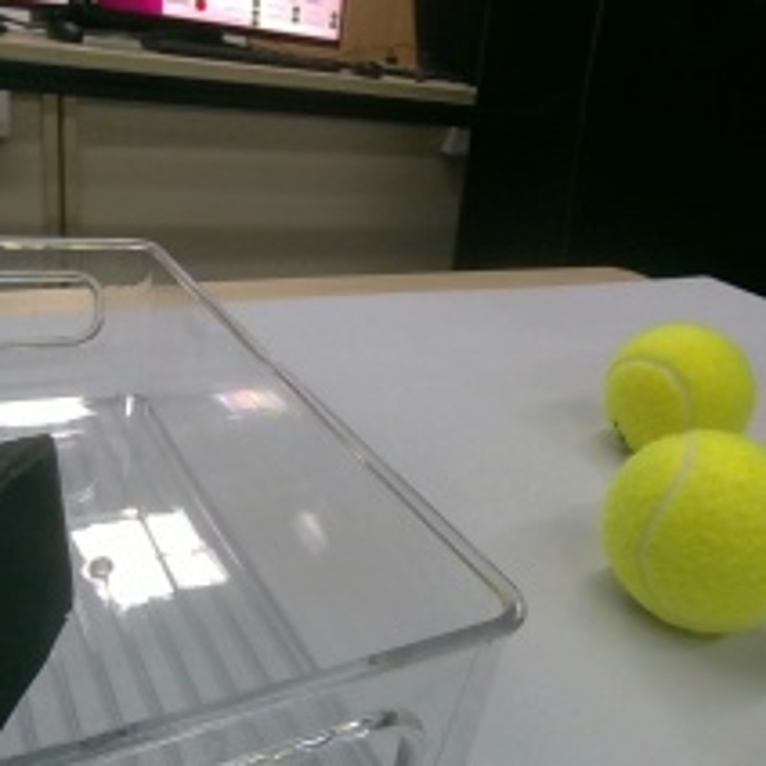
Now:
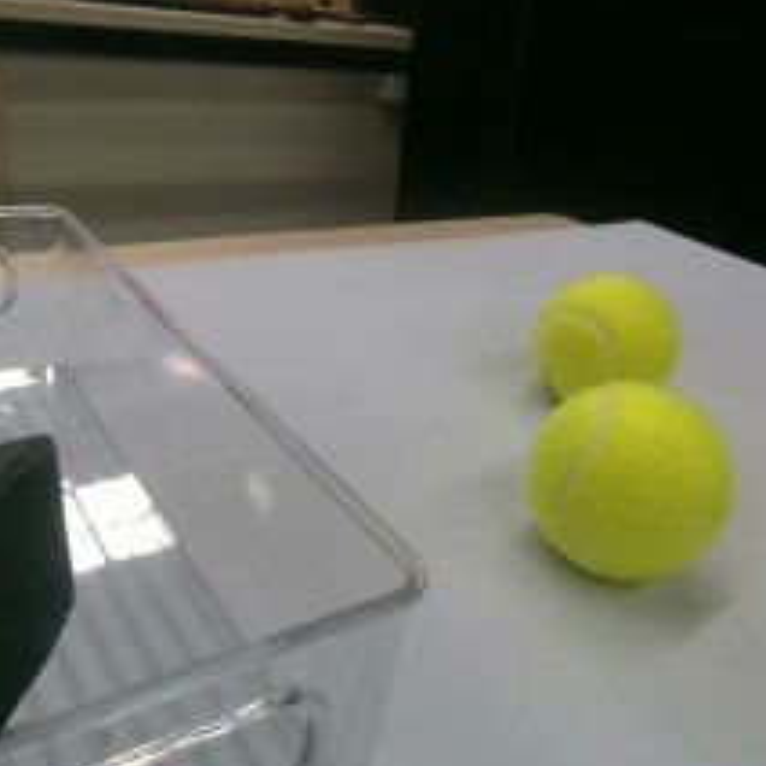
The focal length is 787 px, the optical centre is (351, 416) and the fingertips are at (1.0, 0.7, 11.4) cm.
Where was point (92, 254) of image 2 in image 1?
[181, 286]
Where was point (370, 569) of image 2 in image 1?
[466, 597]
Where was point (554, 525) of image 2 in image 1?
[632, 572]
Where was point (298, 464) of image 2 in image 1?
[391, 492]
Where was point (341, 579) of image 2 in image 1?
[434, 608]
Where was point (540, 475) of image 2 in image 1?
[617, 520]
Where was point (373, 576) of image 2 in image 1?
[469, 604]
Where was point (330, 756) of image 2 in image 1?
out of view
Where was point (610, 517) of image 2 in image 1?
[691, 565]
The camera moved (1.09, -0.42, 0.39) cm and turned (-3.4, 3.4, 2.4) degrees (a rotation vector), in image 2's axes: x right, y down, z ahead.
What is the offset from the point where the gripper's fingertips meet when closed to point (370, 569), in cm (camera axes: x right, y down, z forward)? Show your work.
Same point in image 1: (466, 597)
Lens distortion: small
With the camera's turn undone = (466, 597) rotated by (3.4, -3.4, -2.4) degrees = (424, 543)
Shift in x = 424 - 370 = 54 px
Pixels from centre = 424 - 351 = 73 px
Depth = (focal length * move right - pixels from centre * move ahead) / shift = (787 * 1.09 - 73 * 0.39) / 54 = (857.83 - 28.47) / 54 = 829.36 / 54 = 15.4 cm
Right of the camera = (x - centre x) * depth / focal length = (370 - 351) * 15.4 / 787 = 0.4 cm
Down from the camera = (y - centre y) * depth / focal length = (569 - 416) * 15.4 / 787 = 3.0 cm
From the fingertips = (right, down, depth) - fingertips = (0.4, 3.0, 15.4) - (1.0, 0.7, 11.4) = (-0.6, 2.3, 4.0) cm
Would the fingertips close on that exact spot? no
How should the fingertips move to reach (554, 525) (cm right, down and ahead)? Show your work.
Same point in image 1: (632, 572)
Lens distortion: small
With the camera's turn undone = (632, 572) rotated by (3.4, -3.4, -2.4) degrees = (583, 511)
Shift in x = 583 - 554 = 29 px
Pixels from centre = 583 - 351 = 232 px
Depth = (focal length * move right - pixels from centre * move ahead) / shift = (787 * 1.09 - 232 * 0.39) / 29 = (857.83 - 90.48) / 29 = 767.35 / 29 = 26.5 cm
Right of the camera = (x - centre x) * depth / focal length = (554 - 351) * 26.5 / 787 = 6.8 cm
Down from the camera = (y - centre y) * depth / focal length = (525 - 416) * 26.5 / 787 = 3.7 cm
From the fingertips = (right, down, depth) - fingertips = (6.8, 3.7, 26.5) - (1.0, 0.7, 11.4) = (5.8, 3.0, 15.1) cm
Would the fingertips close on that exact spot? no
